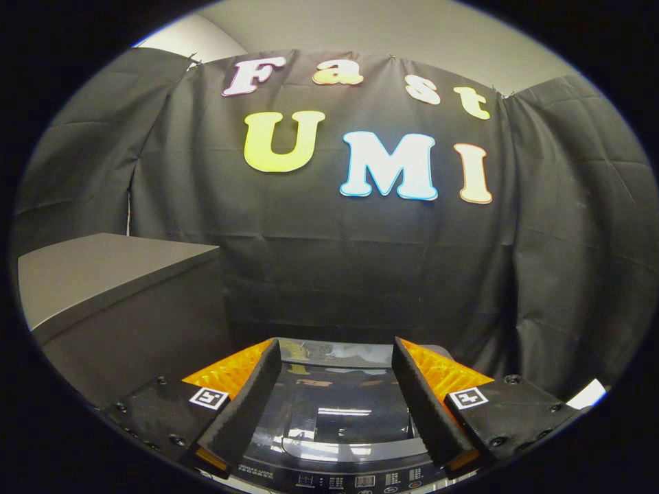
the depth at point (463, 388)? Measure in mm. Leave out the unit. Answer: 65
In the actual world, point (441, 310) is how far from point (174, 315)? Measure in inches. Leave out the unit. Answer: 35.6
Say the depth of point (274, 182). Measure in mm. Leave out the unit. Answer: 779
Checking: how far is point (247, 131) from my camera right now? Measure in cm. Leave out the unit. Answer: 73.9
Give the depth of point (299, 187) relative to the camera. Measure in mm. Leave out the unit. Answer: 784
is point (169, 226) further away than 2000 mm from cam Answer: Nope
